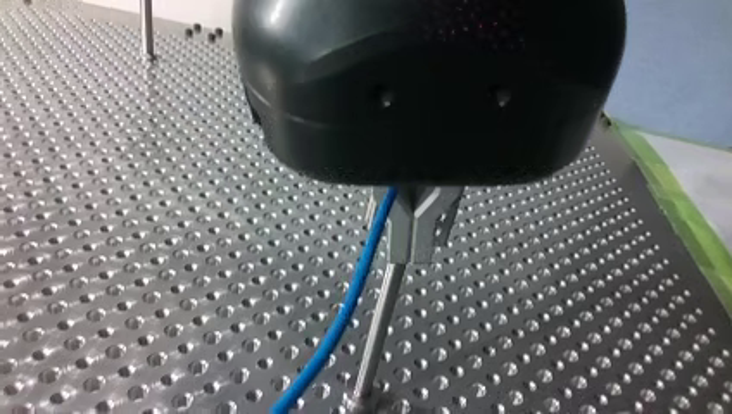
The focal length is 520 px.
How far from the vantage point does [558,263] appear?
0.39 meters

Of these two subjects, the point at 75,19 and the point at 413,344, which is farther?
the point at 75,19

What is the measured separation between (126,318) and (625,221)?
1.337 feet

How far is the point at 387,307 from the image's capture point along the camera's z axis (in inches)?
8.68

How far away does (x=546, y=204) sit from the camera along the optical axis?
0.47 meters

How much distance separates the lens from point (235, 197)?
0.38m

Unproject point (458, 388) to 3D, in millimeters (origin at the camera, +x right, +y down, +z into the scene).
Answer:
(45, 86, 273)

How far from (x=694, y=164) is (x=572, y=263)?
0.36 meters

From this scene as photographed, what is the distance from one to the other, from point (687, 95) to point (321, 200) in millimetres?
620

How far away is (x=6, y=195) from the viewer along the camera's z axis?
336 millimetres

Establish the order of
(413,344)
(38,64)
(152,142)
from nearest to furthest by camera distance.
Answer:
(413,344) < (152,142) < (38,64)

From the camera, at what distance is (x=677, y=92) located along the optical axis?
74.7 centimetres

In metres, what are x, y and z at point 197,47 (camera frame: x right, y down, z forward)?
(-0.213, -0.215, 0.643)

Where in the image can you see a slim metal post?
(377, 333)

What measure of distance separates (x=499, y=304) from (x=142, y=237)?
23.1 centimetres

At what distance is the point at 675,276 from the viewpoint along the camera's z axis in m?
0.41

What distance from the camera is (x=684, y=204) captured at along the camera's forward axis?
52.8 cm

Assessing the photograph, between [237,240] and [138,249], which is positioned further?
[237,240]
